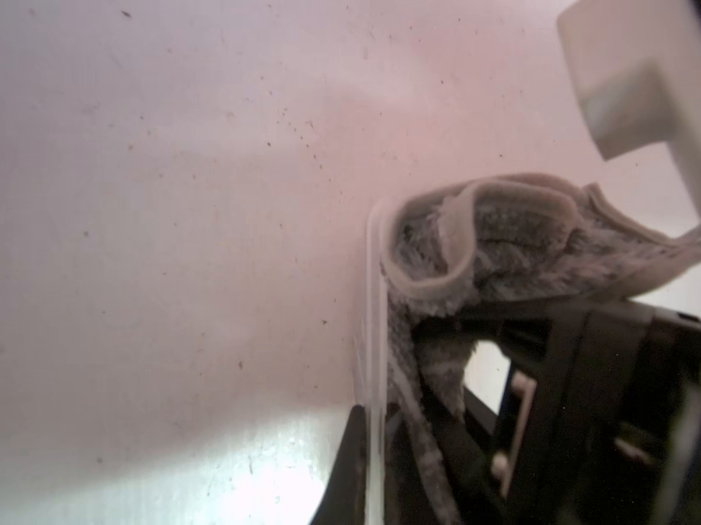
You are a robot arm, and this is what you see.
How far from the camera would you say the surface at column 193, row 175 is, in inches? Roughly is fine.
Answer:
5 in
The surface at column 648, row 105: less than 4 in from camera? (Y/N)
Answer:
Y
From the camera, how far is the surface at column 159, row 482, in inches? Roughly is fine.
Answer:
4 in
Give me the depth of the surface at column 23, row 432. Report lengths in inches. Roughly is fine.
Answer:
4 in
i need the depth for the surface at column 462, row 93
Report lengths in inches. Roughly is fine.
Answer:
6 in
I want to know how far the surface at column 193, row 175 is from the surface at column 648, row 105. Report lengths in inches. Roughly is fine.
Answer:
5 in
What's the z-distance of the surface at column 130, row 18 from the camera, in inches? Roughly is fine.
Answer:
4 in
